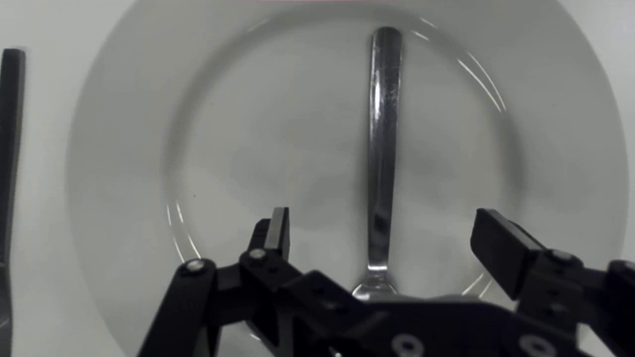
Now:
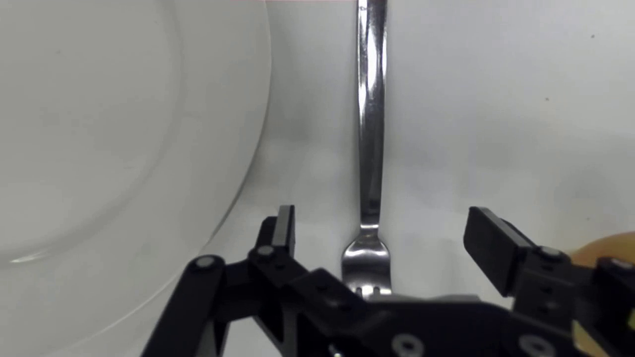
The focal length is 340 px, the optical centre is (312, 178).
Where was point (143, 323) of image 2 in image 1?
out of view
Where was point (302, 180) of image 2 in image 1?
hidden
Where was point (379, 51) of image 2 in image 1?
out of view
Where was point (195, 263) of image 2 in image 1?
on the gripper
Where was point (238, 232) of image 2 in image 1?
hidden
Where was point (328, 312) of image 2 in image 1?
on the gripper
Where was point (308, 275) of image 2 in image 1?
on the gripper
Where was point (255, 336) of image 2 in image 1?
out of view
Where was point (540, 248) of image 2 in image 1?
on the gripper
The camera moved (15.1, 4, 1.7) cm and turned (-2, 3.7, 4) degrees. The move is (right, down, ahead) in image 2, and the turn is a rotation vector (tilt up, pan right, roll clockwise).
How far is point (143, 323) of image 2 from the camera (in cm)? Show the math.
Same point in image 1: out of view, so can't triangulate
Depth ≈ 16.4 cm
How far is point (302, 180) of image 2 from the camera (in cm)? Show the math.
Same point in image 1: hidden, so can't triangulate
Depth ≈ 17.4 cm
